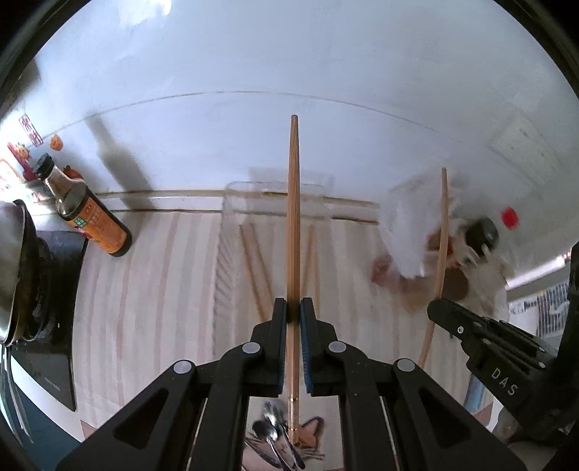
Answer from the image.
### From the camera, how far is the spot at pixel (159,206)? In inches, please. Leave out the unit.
14

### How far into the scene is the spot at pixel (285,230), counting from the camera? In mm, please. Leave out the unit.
373

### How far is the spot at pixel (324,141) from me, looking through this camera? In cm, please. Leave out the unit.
25

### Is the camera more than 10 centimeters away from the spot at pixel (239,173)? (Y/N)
Y

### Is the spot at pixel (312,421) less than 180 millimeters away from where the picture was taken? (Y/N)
N

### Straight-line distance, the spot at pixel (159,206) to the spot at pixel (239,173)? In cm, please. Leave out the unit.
18

